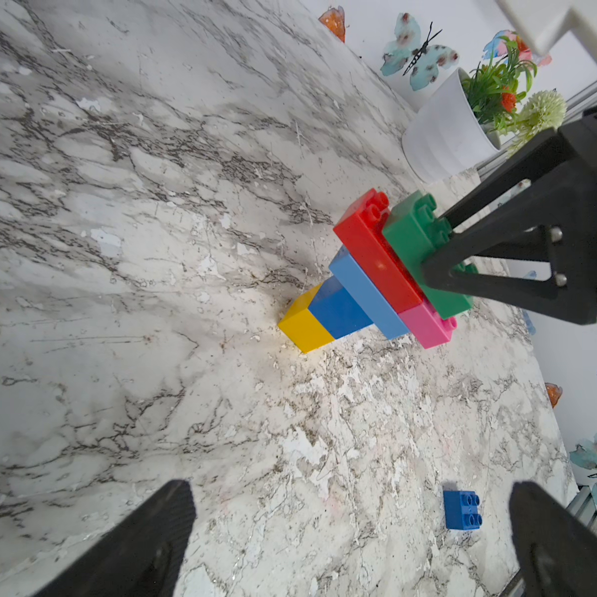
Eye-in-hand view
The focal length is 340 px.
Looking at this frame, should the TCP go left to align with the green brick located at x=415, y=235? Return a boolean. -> False
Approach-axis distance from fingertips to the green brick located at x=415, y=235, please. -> Estimated 9.3 cm.
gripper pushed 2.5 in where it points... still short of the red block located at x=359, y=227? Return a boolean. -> True
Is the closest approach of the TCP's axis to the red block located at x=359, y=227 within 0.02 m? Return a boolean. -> False
